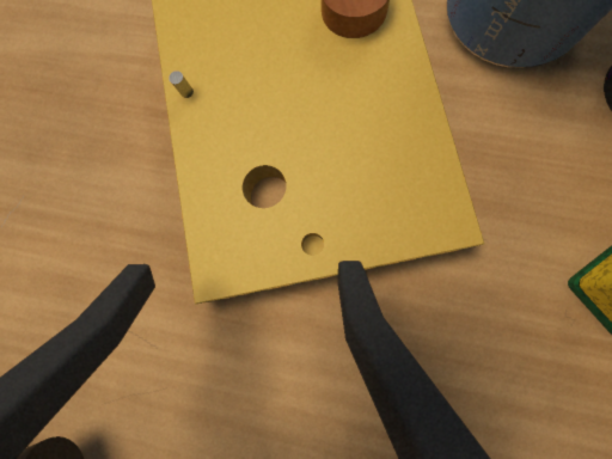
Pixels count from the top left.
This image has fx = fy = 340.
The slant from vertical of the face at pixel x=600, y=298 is 1°.
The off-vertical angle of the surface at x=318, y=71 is 90°.
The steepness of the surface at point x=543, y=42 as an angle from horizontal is 90°.
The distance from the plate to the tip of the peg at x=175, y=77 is 1.1 cm.
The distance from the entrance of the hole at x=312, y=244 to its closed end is 0.8 cm.
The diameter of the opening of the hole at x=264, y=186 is 1.9 cm.
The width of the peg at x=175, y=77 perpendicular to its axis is 0.6 cm.
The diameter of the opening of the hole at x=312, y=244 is 1.0 cm.
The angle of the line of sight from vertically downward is 10°.
